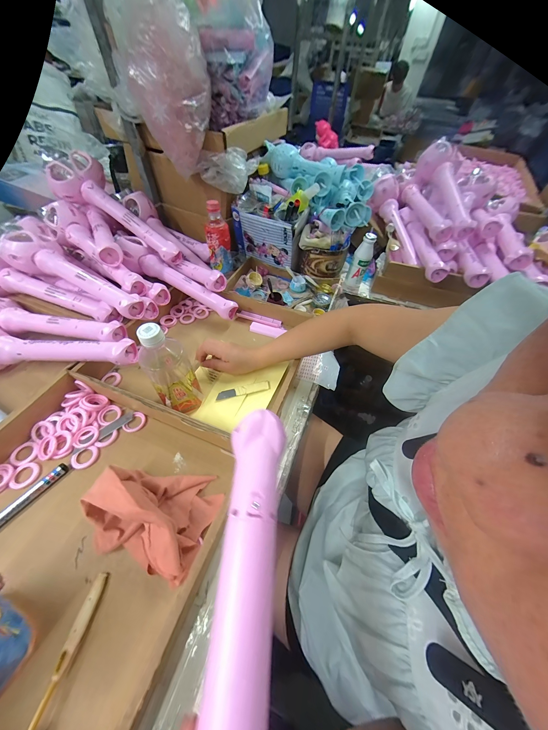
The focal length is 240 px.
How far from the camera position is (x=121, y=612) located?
27.9cm

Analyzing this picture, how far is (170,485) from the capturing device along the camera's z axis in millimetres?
342

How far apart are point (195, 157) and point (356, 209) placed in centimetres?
38.0

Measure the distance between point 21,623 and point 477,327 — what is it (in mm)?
545

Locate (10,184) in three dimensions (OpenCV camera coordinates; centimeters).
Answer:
(-91.5, -62.8, 82.5)

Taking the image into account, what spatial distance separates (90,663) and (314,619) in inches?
10.87

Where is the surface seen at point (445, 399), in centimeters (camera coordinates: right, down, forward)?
(16.1, 3.2, 22.3)

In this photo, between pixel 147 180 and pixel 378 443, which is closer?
pixel 378 443

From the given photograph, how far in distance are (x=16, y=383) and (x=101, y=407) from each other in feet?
0.662

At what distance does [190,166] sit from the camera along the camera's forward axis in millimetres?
529

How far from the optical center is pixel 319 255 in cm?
64.5

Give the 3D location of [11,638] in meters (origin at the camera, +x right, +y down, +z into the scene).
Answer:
(-0.265, 0.277, 0.240)

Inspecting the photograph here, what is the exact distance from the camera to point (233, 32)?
1.434 feet

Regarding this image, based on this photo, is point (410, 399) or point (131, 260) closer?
point (410, 399)

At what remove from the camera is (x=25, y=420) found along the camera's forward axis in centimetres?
38.9

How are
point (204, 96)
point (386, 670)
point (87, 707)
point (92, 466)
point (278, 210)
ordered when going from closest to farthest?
1. point (386, 670)
2. point (87, 707)
3. point (92, 466)
4. point (204, 96)
5. point (278, 210)

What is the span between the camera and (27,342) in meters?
0.435

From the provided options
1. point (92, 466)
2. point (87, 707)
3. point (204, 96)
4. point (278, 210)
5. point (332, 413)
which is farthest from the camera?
point (332, 413)

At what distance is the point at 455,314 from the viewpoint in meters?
0.212

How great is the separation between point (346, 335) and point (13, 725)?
22.41 inches

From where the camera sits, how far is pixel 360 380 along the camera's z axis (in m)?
1.050

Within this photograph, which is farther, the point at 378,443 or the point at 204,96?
the point at 204,96

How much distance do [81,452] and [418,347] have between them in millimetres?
506
